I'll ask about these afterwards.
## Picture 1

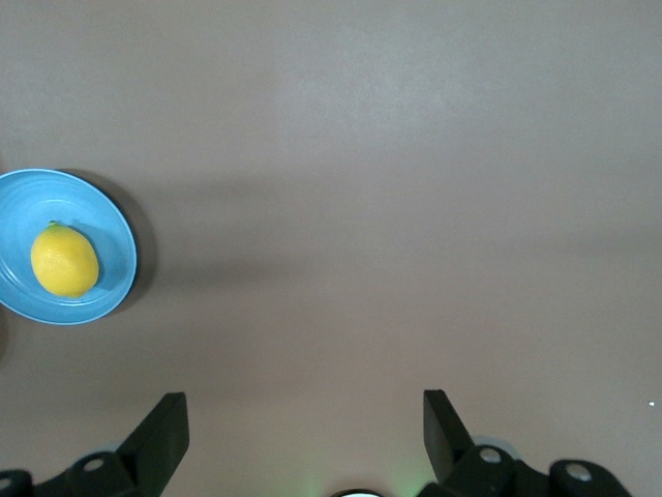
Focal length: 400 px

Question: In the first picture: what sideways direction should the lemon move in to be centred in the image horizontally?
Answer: right

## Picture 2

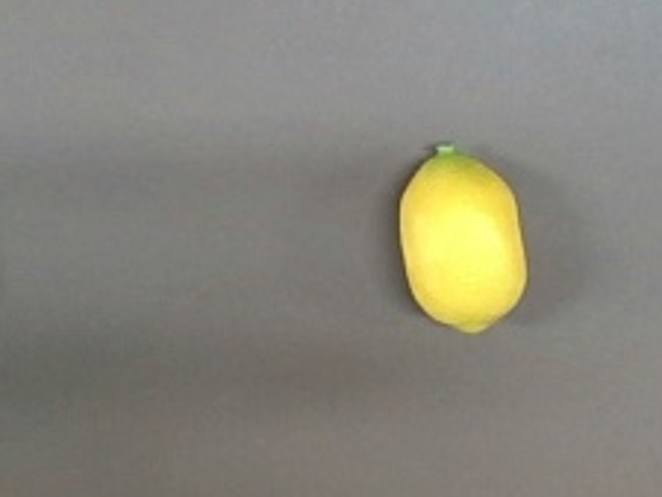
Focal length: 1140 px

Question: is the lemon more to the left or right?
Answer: right

